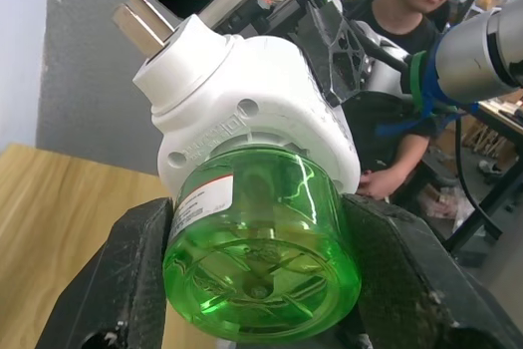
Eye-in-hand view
Assuming the axes x right, y down, z forward, what is the location of the green bottle in mm relative to the camera?
[7, 20, 83]
